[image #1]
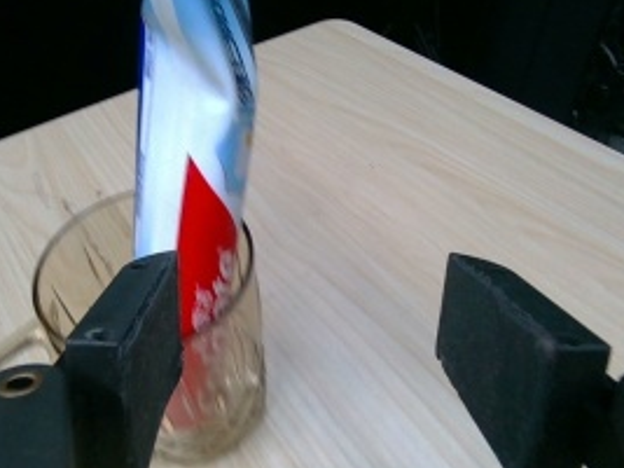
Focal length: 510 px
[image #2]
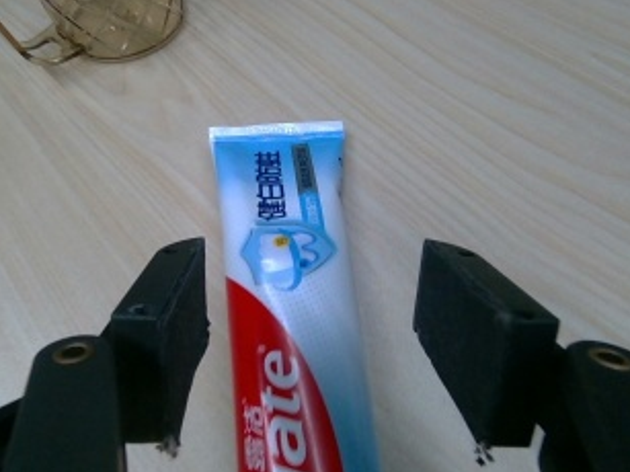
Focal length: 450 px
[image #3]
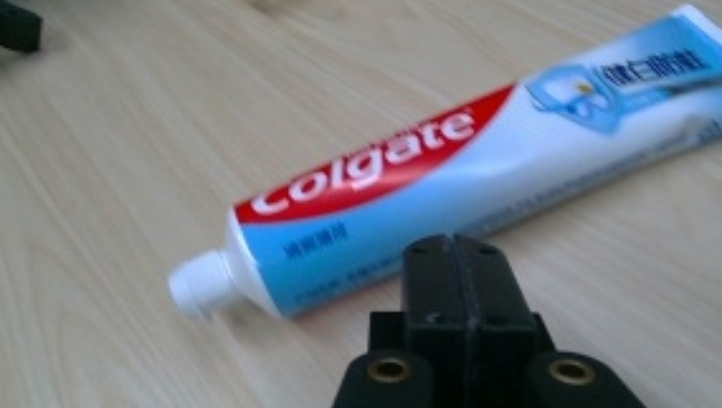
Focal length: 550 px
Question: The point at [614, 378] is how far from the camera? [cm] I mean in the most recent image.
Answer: approximately 7 centimeters

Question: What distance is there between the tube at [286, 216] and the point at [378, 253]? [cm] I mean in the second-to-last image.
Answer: approximately 4 centimeters

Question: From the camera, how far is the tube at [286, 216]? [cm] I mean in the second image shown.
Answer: approximately 16 centimeters

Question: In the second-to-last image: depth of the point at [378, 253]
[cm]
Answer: approximately 18 centimeters

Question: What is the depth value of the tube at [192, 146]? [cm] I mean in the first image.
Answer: approximately 15 centimeters

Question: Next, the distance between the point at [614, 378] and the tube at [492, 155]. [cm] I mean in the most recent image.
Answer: approximately 10 centimeters

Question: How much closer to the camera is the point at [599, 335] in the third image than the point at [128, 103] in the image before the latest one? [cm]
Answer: 7 centimeters

